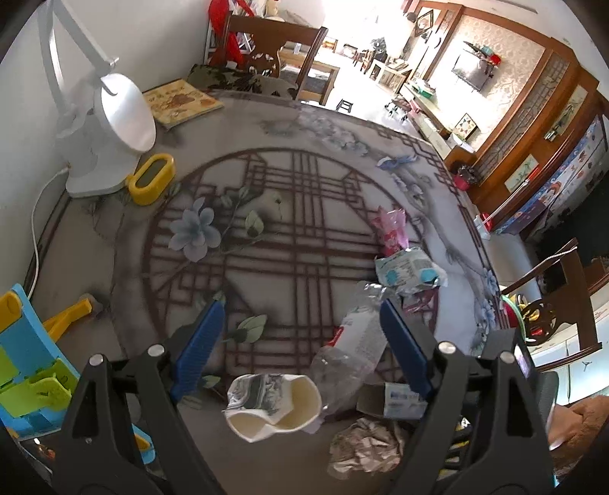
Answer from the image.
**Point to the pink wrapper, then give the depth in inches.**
[392, 228], 12.8 inches

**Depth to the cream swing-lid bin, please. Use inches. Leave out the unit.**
not visible

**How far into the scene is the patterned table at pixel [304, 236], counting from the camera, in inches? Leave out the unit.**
12.5

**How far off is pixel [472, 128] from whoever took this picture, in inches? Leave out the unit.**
83.1

